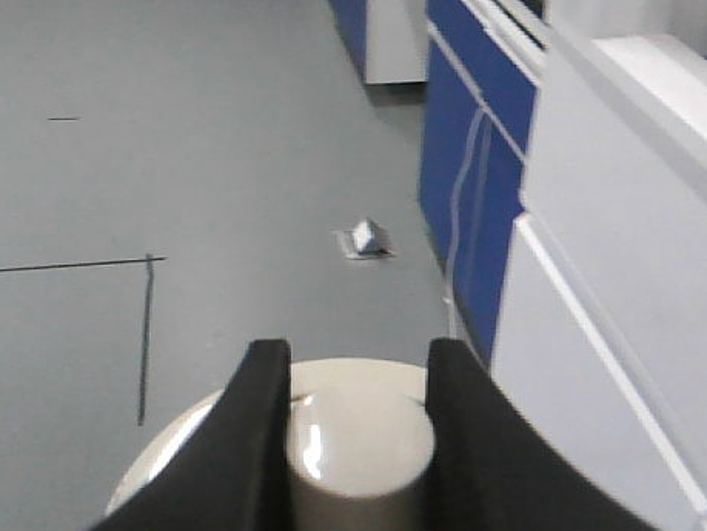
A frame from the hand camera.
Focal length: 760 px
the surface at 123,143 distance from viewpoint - 215 cm
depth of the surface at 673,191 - 55 cm
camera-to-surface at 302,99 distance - 240 cm
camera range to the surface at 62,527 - 123 cm
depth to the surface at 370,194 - 198 cm
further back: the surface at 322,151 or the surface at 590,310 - the surface at 322,151
